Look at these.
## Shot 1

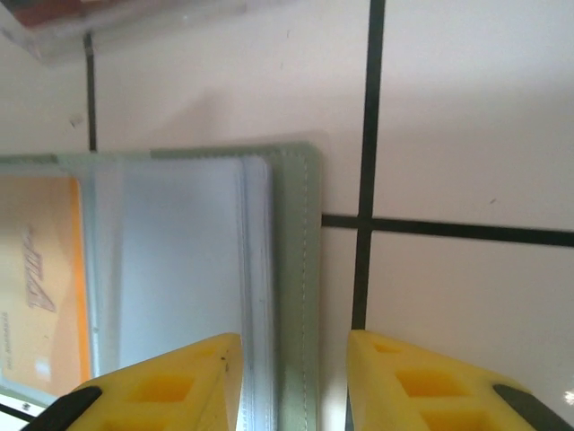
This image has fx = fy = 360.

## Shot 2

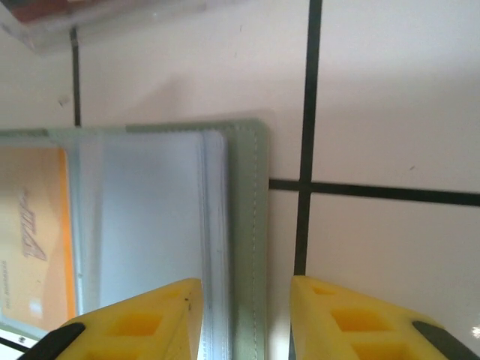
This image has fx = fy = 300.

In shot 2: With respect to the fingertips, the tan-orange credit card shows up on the left side of the frame.
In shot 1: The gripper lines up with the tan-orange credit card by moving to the left.
